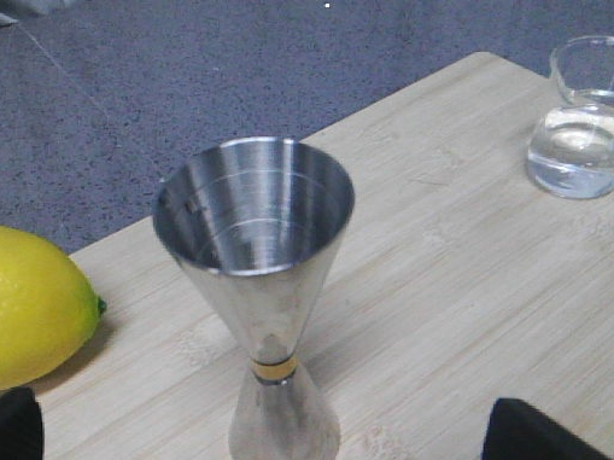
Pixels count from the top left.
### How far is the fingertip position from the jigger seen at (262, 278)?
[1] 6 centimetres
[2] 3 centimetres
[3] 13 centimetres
[2] 3 centimetres

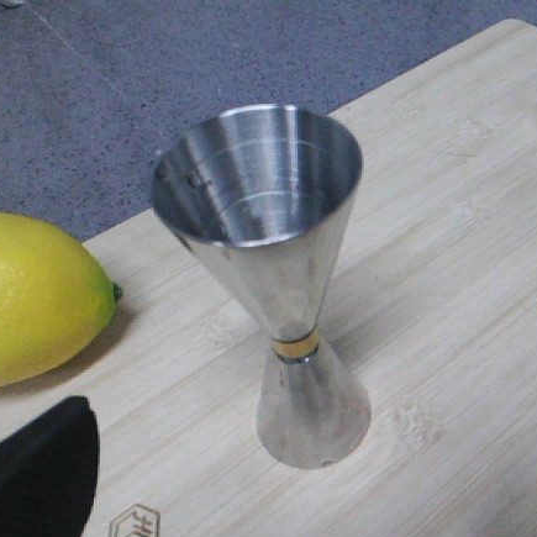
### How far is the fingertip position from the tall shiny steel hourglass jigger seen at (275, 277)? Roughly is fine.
4 centimetres

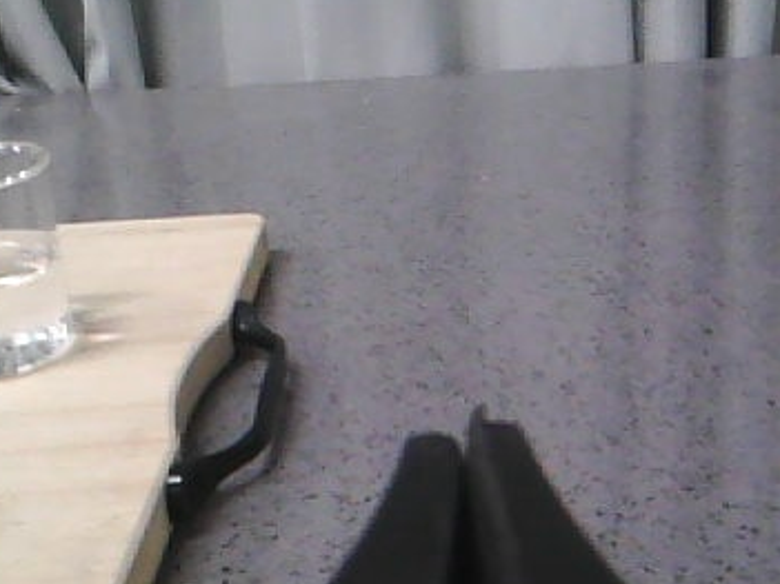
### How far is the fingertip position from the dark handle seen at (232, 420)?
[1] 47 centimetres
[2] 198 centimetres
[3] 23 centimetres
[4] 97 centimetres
[3] 23 centimetres

